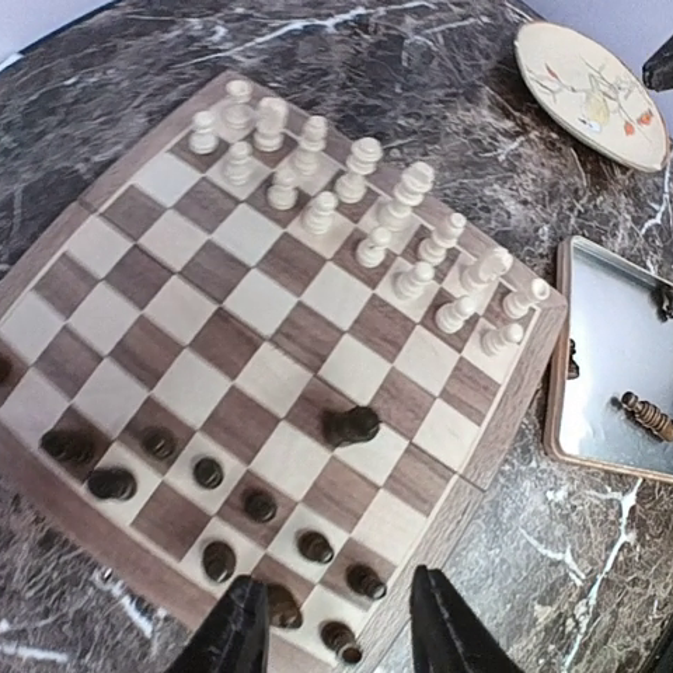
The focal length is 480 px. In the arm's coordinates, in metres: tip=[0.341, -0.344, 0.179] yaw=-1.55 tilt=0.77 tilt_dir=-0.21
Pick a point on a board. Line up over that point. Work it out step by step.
Board: at (177, 304)
Going straight down, the gripper lands at: (277, 539)
Error right in the image: about -0.055 m
Error up in the image: about 0.117 m
Image right, in the arm's axes = (cos(yaw), sin(yaw)) = (cos(-1.55), sin(-1.55)) = (0.021, -1.000)
Image up, in the arm's axes = (-sin(yaw), cos(yaw)) = (1.000, 0.021)
Move = error right * image right + error up * image up = -0.055 * (0.021, -1.000) + 0.117 * (1.000, 0.021) = (0.116, 0.057) m
Goal = tip + move = (0.341, -0.344) + (0.116, 0.057) = (0.457, -0.287) m
Length of the move = sqrt(0.116^2 + 0.057^2) = 0.129 m
Already lined up (within 0.02 m)? 0.129 >= 0.02, so no
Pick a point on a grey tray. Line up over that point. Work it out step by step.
Grey tray: at (635, 351)
Going straight down, the gripper lands at: (277, 539)
Error right in the image: about 0.278 m
Error up in the image: about 0.114 m
Image right, in the arm's axes = (cos(yaw), sin(yaw)) = (cos(-1.55), sin(-1.55)) = (0.021, -1.000)
Image up, in the arm's axes = (-sin(yaw), cos(yaw)) = (1.000, 0.021)
Move = error right * image right + error up * image up = 0.278 * (0.021, -1.000) + 0.114 * (1.000, 0.021) = (0.120, -0.276) m
Goal = tip + move = (0.341, -0.344) + (0.120, -0.276) = (0.461, -0.620) m
Length of the move = sqrt(0.120^2 + (-0.276)^2) = 0.301 m
Already lined up (within 0.02 m)? 0.301 >= 0.02, so no
